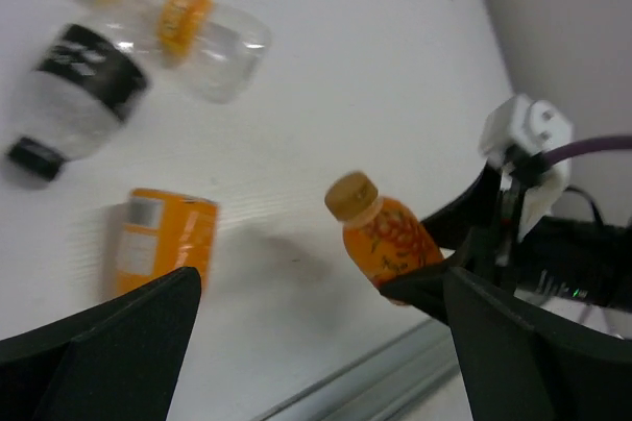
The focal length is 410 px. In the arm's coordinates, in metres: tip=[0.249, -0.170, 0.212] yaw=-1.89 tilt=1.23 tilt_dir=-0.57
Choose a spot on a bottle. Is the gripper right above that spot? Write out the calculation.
Bottle: at (388, 243)
Going straight down, the gripper lands at: (171, 310)
Offset right in the picture ≈ 0.127 m
Offset up in the picture ≈ 0.049 m
Picture right, in the arm's axes = (cos(yaw), sin(yaw)) = (cos(-1.89), sin(-1.89)) = (-0.314, -0.949)
Picture up, in the arm's axes = (-sin(yaw), cos(yaw)) = (0.949, -0.314)
Move = offset right * picture right + offset up * picture up = 0.127 * (-0.314, -0.949) + 0.049 * (0.949, -0.314) = (0.007, -0.136) m
Goal = tip + move = (0.249, -0.170) + (0.007, -0.136) = (0.256, -0.306) m
Length of the move = sqrt(0.007^2 + (-0.136)^2) = 0.136 m
Lined up (within 0.02 m)? 0.136 >= 0.02, so no
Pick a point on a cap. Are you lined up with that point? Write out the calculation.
Cap: at (353, 193)
Going straight down, the gripper lands at: (171, 310)
Offset right in the picture ≈ 0.097 m
Offset up in the picture ≈ 0.086 m
Picture right, in the arm's axes = (cos(yaw), sin(yaw)) = (cos(-1.89), sin(-1.89)) = (-0.314, -0.949)
Picture up, in the arm's axes = (-sin(yaw), cos(yaw)) = (0.949, -0.314)
Move = offset right * picture right + offset up * picture up = 0.097 * (-0.314, -0.949) + 0.086 * (0.949, -0.314) = (0.051, -0.119) m
Goal = tip + move = (0.249, -0.170) + (0.051, -0.119) = (0.300, -0.289) m
Length of the move = sqrt(0.051^2 + (-0.119)^2) = 0.129 m
Lined up (within 0.02 m)? 0.129 >= 0.02, so no
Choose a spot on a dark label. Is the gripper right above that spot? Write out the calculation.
Dark label: at (81, 57)
Going straight down, the gripper lands at: (171, 310)
Offset right in the picture ≈ -0.088 m
Offset up in the picture ≈ 0.158 m
Picture right, in the arm's axes = (cos(yaw), sin(yaw)) = (cos(-1.89), sin(-1.89)) = (-0.314, -0.949)
Picture up, in the arm's axes = (-sin(yaw), cos(yaw)) = (0.949, -0.314)
Move = offset right * picture right + offset up * picture up = -0.088 * (-0.314, -0.949) + 0.158 * (0.949, -0.314) = (0.178, 0.034) m
Goal = tip + move = (0.249, -0.170) + (0.178, 0.034) = (0.427, -0.136) m
Length of the move = sqrt(0.178^2 + 0.034^2) = 0.181 m
Lined up (within 0.02 m)? 0.181 >= 0.02, so no
